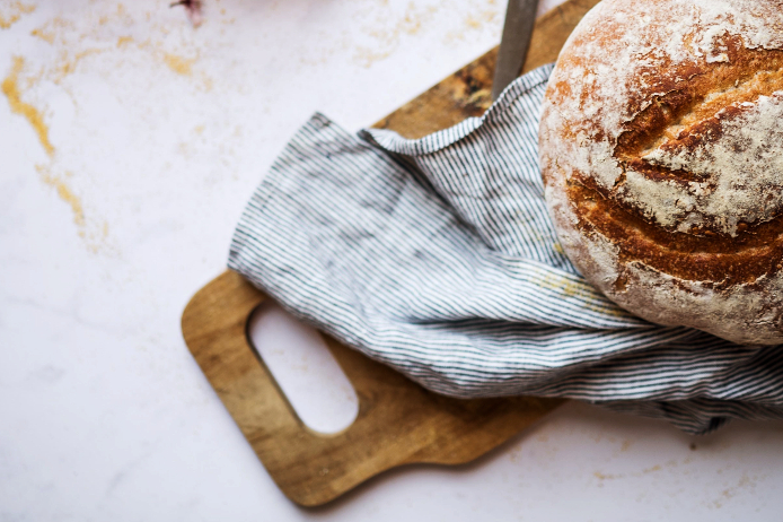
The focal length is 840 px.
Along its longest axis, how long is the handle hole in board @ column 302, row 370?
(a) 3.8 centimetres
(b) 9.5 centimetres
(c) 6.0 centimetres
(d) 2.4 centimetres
b

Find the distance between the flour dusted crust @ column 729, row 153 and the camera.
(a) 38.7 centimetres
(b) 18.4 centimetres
a

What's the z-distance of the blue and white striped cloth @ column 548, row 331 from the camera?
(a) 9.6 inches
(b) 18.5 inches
b

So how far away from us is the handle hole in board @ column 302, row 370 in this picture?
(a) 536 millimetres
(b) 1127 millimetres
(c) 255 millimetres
a

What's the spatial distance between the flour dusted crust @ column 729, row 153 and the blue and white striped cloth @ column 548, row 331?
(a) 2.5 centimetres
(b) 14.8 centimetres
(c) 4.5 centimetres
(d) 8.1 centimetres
b

